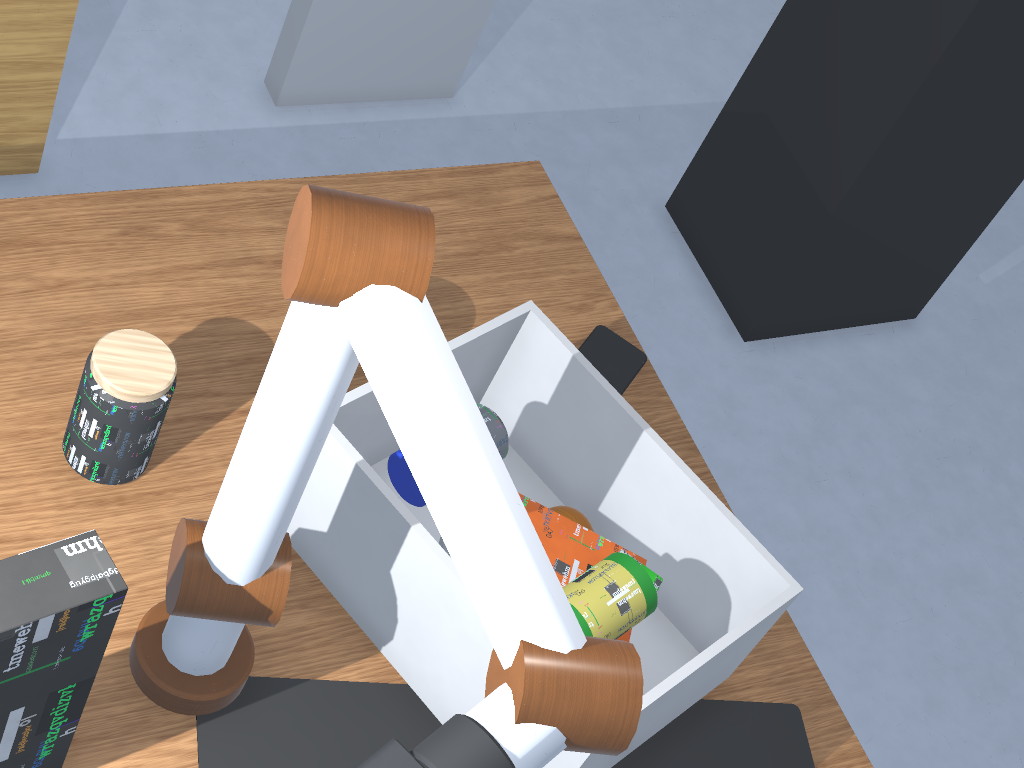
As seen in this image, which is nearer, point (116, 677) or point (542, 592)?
point (542, 592)

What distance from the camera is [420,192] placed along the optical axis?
2.235 meters

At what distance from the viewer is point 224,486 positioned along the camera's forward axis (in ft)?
5.023

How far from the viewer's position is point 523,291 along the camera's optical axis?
2.192m

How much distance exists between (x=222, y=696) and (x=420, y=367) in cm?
50.2

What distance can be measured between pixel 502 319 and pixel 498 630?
2.004ft

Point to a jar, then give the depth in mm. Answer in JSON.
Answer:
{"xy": [120, 406], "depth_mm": 1733}

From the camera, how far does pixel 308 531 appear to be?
5.988 feet

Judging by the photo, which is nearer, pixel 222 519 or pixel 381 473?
pixel 222 519

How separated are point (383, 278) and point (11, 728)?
0.495 meters

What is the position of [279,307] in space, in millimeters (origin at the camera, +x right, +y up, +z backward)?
(-250, 82, -2047)

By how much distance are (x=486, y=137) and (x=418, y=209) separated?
7.692ft

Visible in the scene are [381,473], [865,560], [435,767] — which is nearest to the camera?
[435,767]

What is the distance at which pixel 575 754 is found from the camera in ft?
5.455

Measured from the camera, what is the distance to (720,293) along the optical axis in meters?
3.604

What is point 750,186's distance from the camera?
3.488 metres

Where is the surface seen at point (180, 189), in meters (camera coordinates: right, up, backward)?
(-0.366, 0.215, -2.104)

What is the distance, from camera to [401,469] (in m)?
1.804
